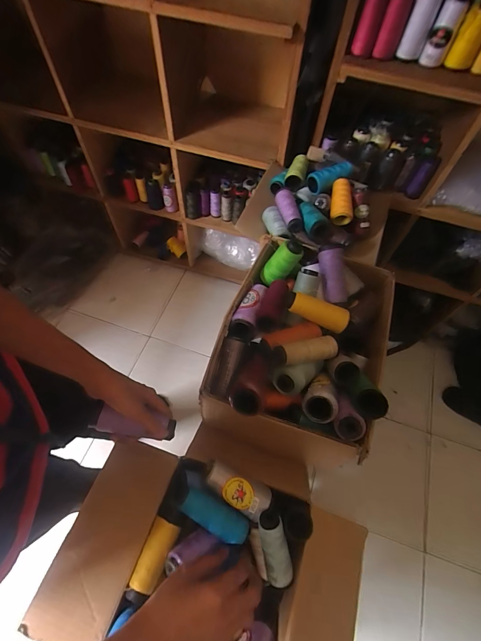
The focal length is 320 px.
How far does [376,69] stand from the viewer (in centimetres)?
68.4

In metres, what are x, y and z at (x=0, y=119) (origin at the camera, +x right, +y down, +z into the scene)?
(-0.771, -0.647, 1.032)

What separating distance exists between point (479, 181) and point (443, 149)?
0.136 meters

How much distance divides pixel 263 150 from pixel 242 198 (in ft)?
0.658

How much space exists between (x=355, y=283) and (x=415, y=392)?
3.043ft

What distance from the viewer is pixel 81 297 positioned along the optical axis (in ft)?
4.598

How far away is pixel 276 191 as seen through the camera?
2.713 feet

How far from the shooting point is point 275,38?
27.32 inches

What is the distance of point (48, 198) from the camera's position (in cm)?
138.7

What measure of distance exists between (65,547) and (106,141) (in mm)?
1171

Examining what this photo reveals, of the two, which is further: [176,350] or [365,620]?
[176,350]

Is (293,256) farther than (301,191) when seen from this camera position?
No

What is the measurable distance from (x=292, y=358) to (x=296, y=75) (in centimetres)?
70.7

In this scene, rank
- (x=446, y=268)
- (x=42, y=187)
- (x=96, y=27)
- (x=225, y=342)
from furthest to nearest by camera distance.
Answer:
1. (x=42, y=187)
2. (x=446, y=268)
3. (x=96, y=27)
4. (x=225, y=342)

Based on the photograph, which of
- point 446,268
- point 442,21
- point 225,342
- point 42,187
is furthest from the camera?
point 42,187

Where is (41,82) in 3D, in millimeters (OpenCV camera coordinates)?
(-557, -665, 896)

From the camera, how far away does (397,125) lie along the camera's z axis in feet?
3.060

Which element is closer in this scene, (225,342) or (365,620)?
(225,342)

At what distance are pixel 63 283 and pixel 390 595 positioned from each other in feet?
5.367

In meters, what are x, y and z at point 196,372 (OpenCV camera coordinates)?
(-0.182, 0.215, 1.335)

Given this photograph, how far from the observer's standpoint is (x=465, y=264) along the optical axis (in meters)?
1.133

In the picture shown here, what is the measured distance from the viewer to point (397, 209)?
91.7 cm

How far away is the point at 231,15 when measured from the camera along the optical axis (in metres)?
0.679
